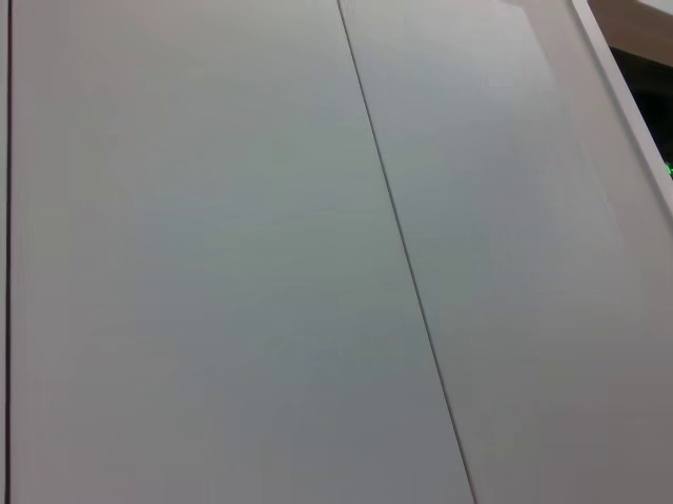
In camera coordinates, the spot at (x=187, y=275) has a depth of 594 mm.
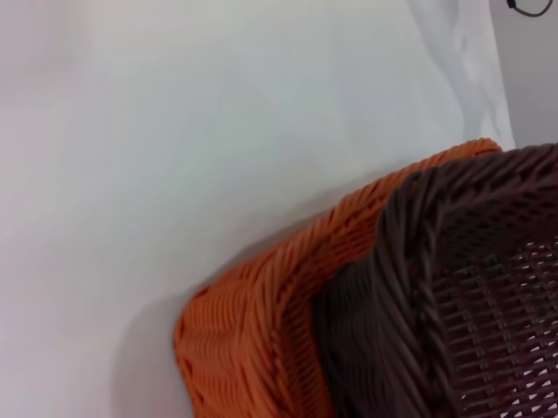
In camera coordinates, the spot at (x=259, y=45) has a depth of 337 mm.
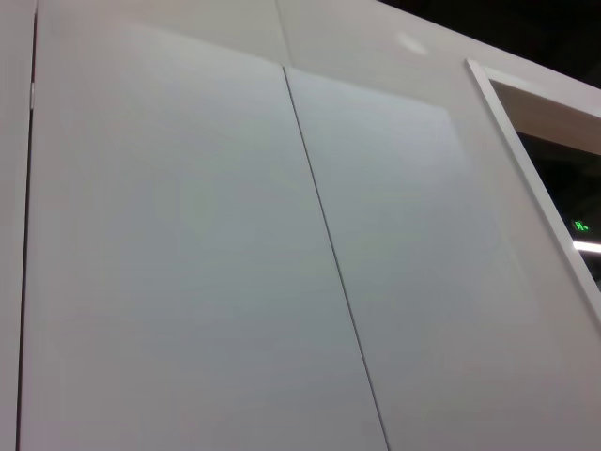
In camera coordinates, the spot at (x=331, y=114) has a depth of 1045 mm.
